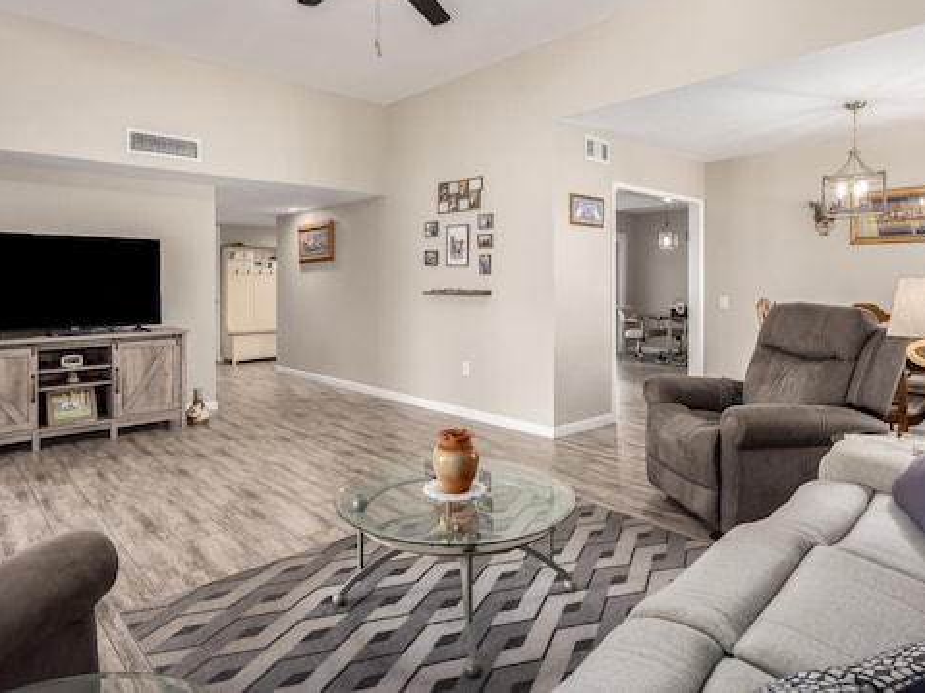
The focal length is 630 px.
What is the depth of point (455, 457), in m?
2.182
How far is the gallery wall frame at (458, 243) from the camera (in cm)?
551.2
